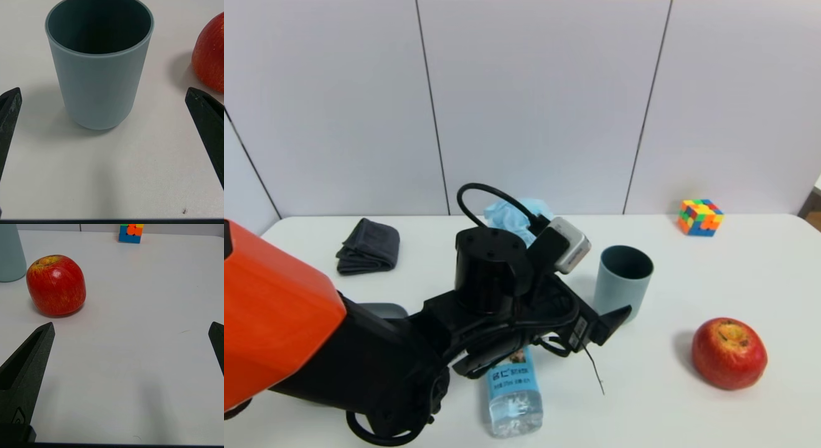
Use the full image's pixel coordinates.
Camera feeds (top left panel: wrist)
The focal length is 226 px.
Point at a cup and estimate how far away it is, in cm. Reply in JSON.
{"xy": [100, 63], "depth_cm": 13.0}
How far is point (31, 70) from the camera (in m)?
0.265
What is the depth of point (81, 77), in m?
0.144
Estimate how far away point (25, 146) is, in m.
0.208
